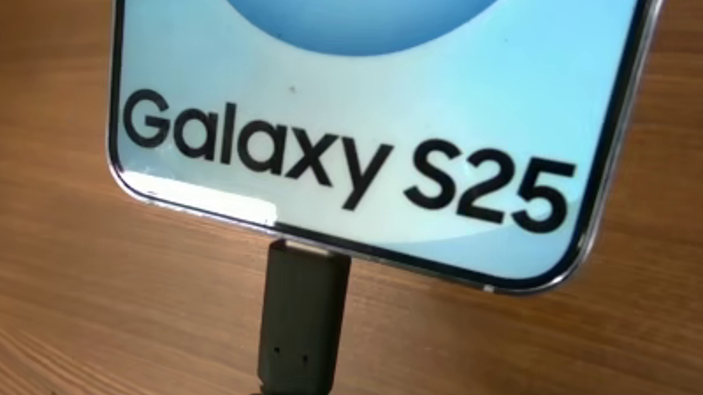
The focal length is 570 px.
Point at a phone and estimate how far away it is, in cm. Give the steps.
Position in the image: (380, 48)
Opposite edges: (111, 95), (633, 95)
Size in pixels = 633 − 111 = 522 px
True size ≈ 6.9 cm
Depth = focal length × true size ÷ size in pixels = 570 × 6.9 ÷ 522 = 7.5 cm
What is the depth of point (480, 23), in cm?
6.8
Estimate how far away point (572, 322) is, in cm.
28.8
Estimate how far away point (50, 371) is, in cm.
43.9
